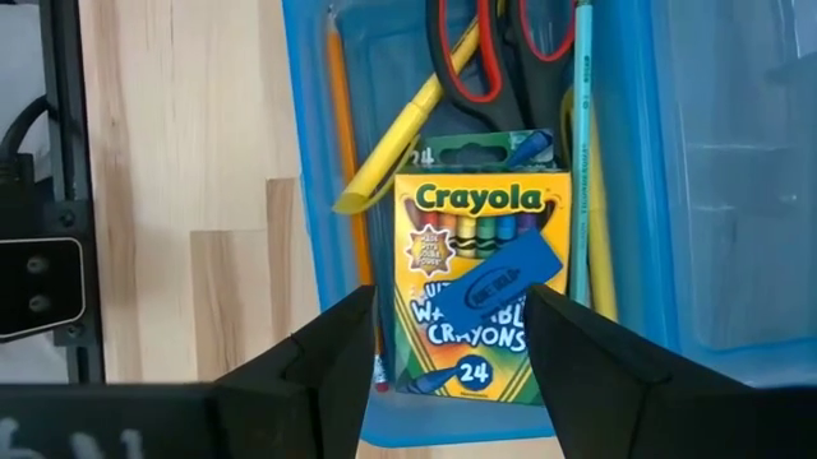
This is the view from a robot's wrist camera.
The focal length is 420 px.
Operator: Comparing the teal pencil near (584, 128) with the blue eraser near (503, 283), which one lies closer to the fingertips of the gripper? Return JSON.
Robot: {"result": "blue eraser"}
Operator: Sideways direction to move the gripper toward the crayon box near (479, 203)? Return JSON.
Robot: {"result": "right"}
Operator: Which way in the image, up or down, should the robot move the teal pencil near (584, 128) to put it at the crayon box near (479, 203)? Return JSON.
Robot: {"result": "down"}
